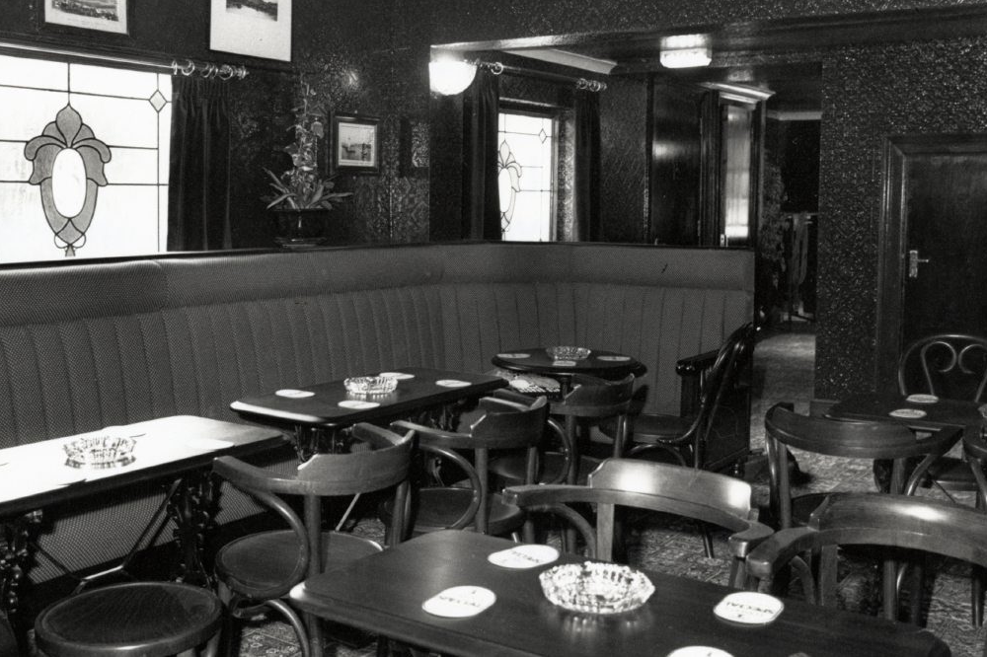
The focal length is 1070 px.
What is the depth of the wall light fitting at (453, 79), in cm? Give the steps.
Opposite edges: (428, 71), (477, 71)
True size ~ 32.4 cm
Apparent size = 477 - 428 = 49 px
Depth = focal length * true size / apparent size = 1070 * 32.4 / 49 = 707.5 cm
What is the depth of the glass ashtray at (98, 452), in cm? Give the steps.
Opposite edges: (63, 451), (135, 451)
True size ~ 20.3 cm
Apparent size = 135 - 63 = 72 px
Depth = focal length * true size / apparent size = 1070 * 20.3 / 72 = 301.7 cm
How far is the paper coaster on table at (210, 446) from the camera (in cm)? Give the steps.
Opposite edges: (186, 445), (234, 445)
True size ~ 14.6 cm
Apparent size = 234 - 186 = 48 px
Depth = focal length * true size / apparent size = 1070 * 14.6 / 48 = 325.5 cm
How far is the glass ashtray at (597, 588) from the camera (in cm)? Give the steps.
Opposite edges: (539, 581), (654, 593)
True size ~ 21.0 cm
Apparent size = sqrt((654 - 539)**2 + (593 - 581)**2) = 116 px
Depth = focal length * true size / apparent size = 1070 * 21.0 / 116 = 193.7 cm
